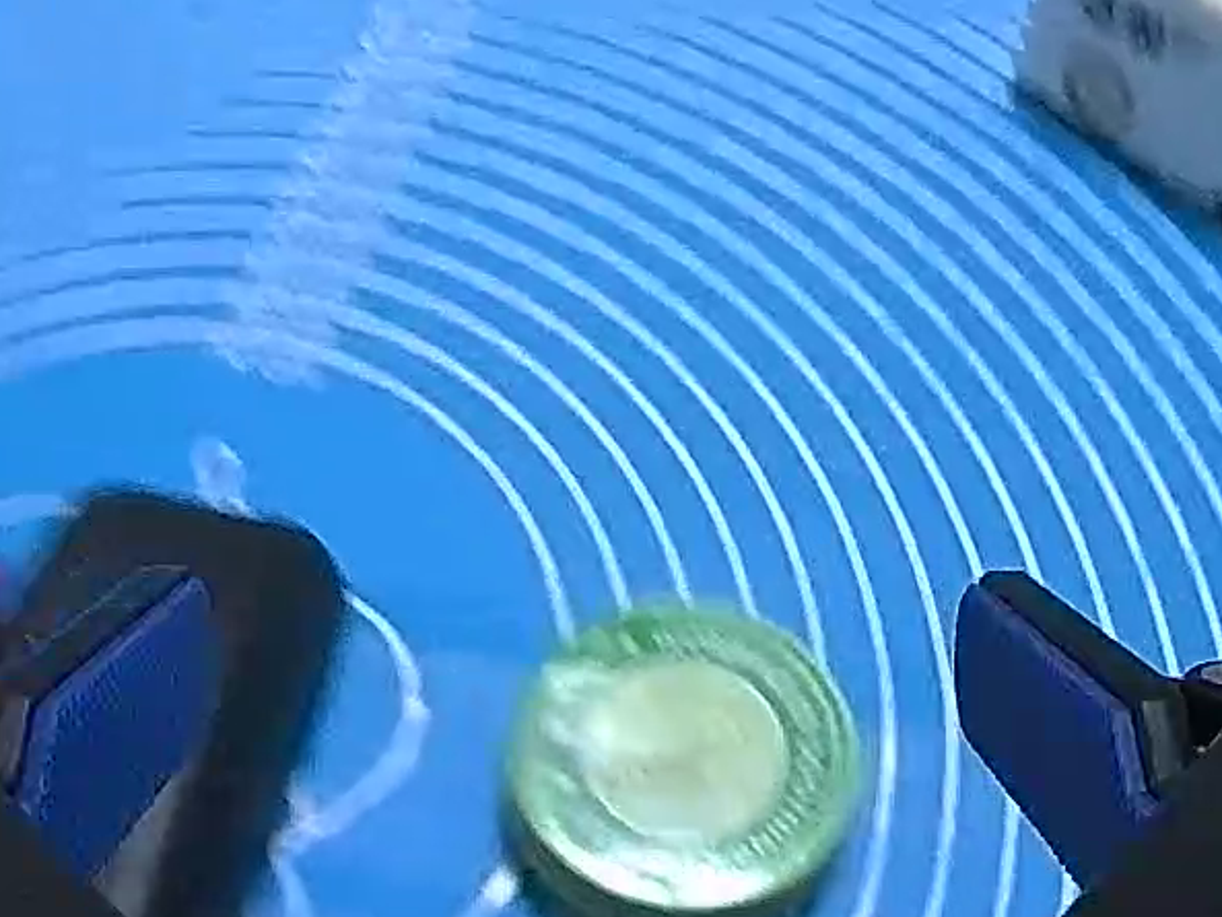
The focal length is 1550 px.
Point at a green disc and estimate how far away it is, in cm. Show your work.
Position in the image: (681, 767)
Edge pixels: (502, 754), (864, 799)
Span in pixels = sqrt((864 - 502)**2 + (799 - 754)**2) = 365 px
Actual span ~ 5.0 cm
Distance from the camera = focal length * actual span / span in pixels = 1550 * 5.0 / 365 = 21.2 cm
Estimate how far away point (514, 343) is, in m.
0.277
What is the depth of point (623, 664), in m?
0.211
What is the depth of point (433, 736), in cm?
22.2
